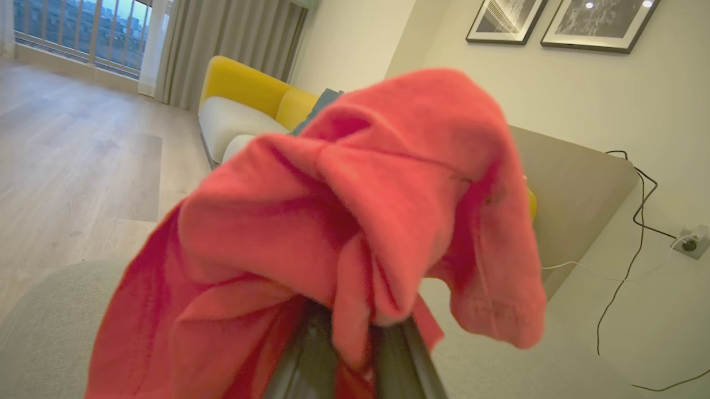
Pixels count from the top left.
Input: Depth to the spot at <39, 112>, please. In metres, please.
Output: 1.537 m
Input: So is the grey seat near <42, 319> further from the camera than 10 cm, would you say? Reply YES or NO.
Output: YES
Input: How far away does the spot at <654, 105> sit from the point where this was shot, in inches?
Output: 45.0 in
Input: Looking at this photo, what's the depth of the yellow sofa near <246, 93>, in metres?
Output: 2.600 m
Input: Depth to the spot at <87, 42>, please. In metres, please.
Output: 2.658 m
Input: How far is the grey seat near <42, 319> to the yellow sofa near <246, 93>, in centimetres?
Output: 267.2 cm
